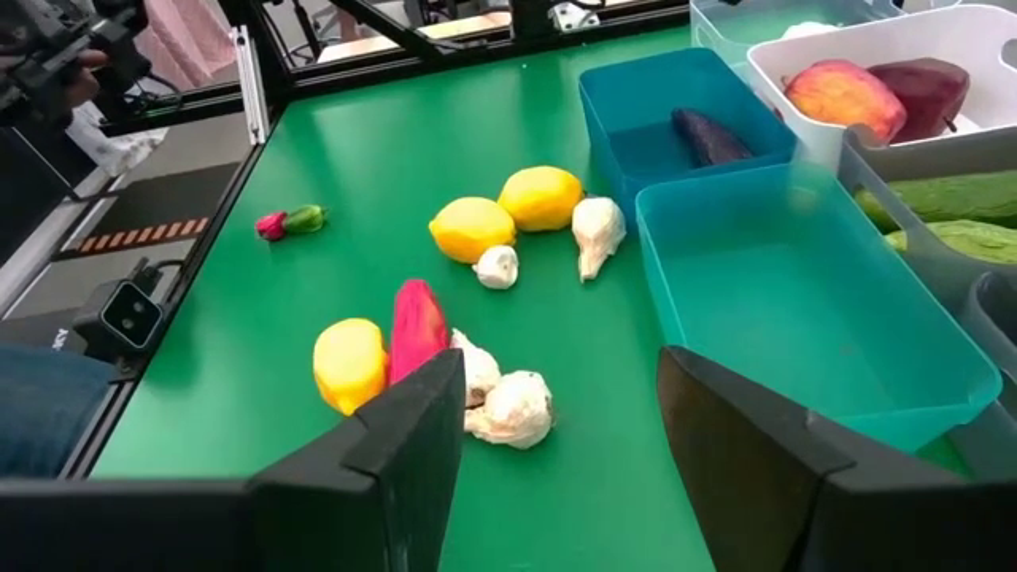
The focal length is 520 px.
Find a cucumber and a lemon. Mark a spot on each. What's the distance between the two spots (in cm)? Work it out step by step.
Cucumber: at (965, 197), depth ~ 33.2 cm
Lemon: at (471, 228), depth ~ 40.0 cm
Offset in the image plane ~ 32.6 cm
Depth offset = 40.0 - 33.2 = 6.8 cm
Straight-line distance = sqrt(offset in the image plane**2 + depth offset**2) = sqrt(32.6**2 + 6.8**2) = 33.3 cm
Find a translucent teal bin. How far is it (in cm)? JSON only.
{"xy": [788, 296], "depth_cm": 34.7}
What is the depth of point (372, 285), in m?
0.433
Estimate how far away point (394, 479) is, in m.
0.064
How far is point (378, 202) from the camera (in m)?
0.518
